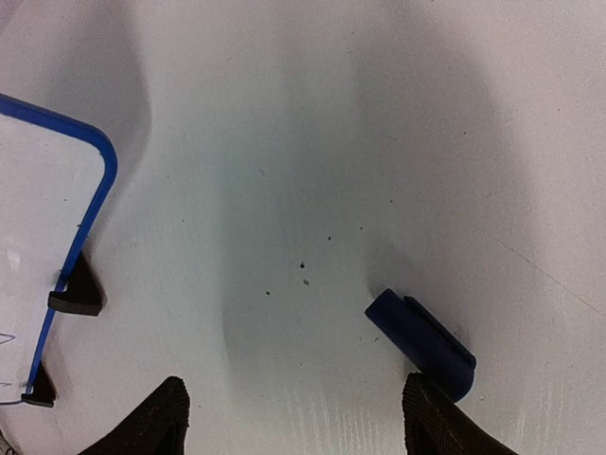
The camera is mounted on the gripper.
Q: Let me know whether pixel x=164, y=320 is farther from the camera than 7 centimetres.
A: Yes.
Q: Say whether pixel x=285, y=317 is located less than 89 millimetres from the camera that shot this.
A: No.
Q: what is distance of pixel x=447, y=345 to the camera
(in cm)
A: Roughly 8.9 centimetres.
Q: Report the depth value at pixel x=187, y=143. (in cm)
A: Roughly 13.0 centimetres.
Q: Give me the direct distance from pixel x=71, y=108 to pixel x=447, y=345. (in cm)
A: Roughly 24.4 centimetres.
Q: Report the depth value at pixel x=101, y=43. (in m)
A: Roughly 0.161 metres.
